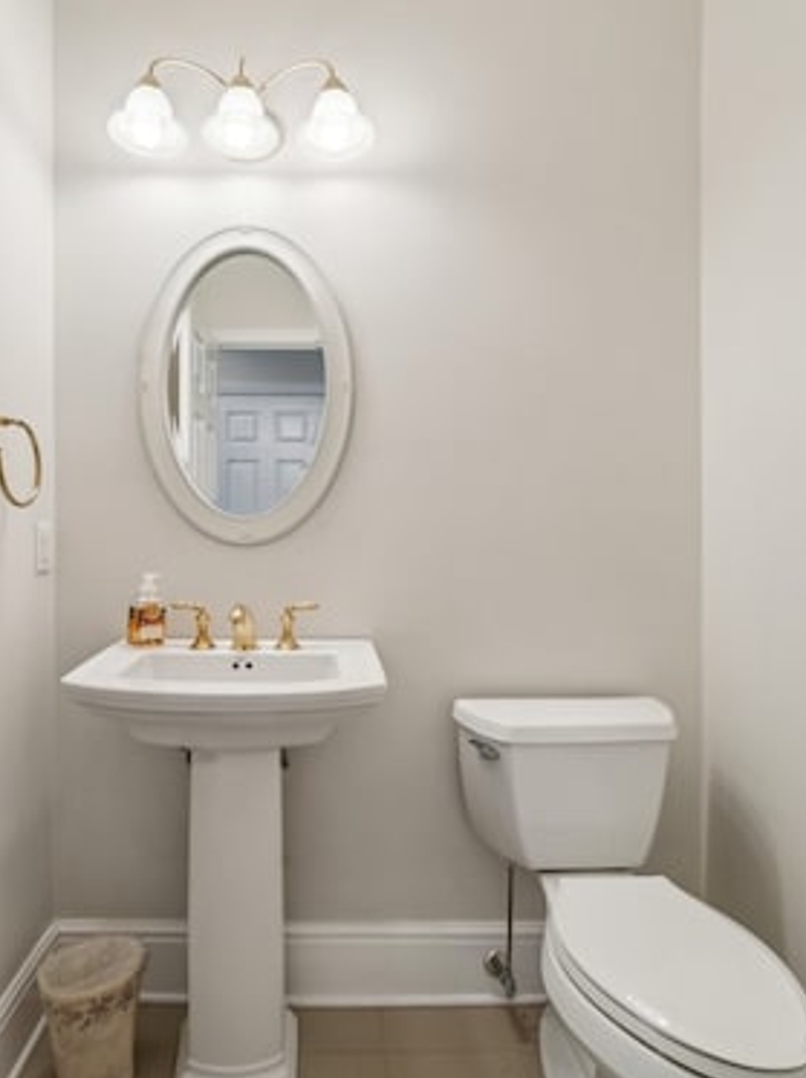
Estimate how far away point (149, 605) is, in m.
1.58
